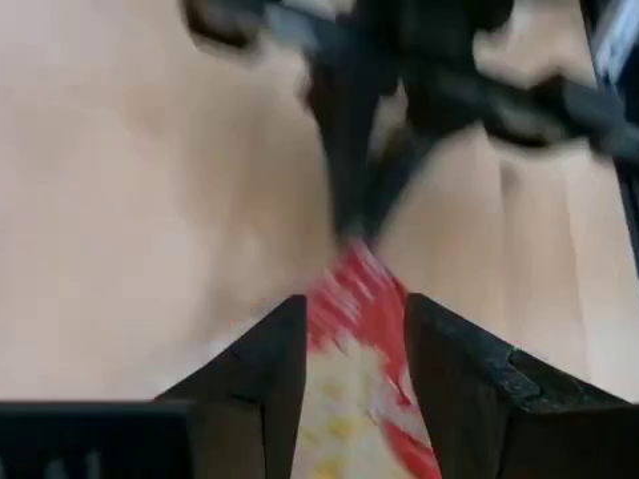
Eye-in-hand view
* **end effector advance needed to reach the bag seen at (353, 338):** 4.9 cm.
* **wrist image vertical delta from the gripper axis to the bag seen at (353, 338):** Down 3.7 cm.
